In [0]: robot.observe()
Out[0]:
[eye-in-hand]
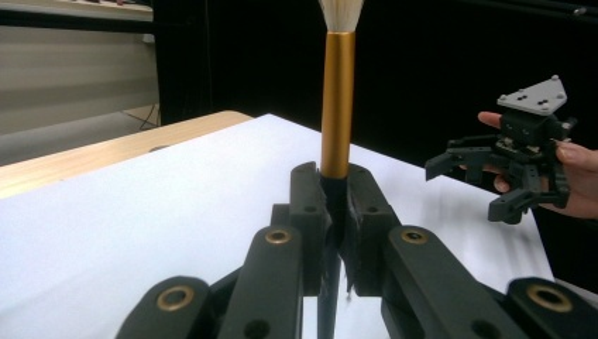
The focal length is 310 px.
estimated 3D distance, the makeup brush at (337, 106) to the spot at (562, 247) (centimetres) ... 115.9
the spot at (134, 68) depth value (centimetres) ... 162.2
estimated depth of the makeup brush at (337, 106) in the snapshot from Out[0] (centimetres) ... 8.6
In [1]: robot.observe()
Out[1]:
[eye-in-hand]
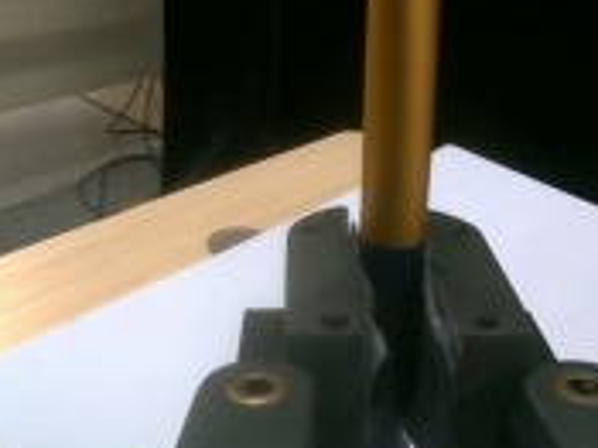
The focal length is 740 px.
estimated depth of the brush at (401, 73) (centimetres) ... 8.6
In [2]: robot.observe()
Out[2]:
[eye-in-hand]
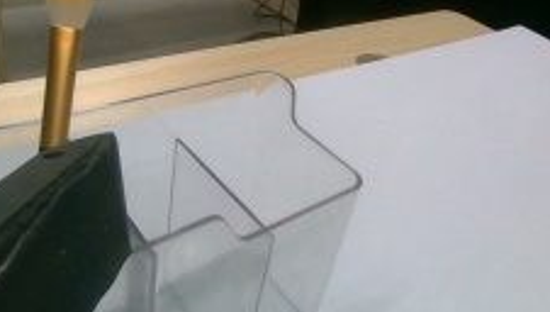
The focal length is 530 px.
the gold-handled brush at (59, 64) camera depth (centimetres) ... 15.6
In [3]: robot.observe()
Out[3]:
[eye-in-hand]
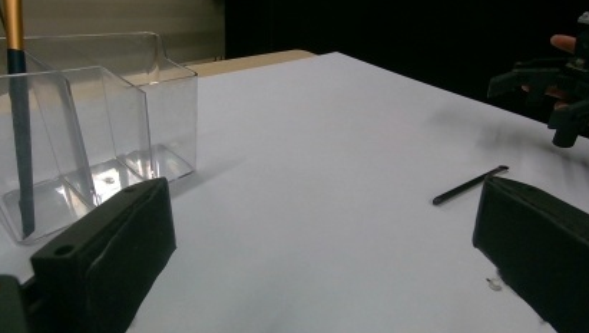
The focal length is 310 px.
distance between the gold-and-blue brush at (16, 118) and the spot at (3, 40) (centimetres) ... 6.4
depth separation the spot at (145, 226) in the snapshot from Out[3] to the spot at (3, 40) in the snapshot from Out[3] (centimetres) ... 10.1
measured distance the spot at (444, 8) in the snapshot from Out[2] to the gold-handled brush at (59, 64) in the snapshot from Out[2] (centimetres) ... 140.5
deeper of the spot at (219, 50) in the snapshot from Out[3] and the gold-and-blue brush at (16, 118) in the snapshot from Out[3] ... spot at (219, 50) in the snapshot from Out[3]
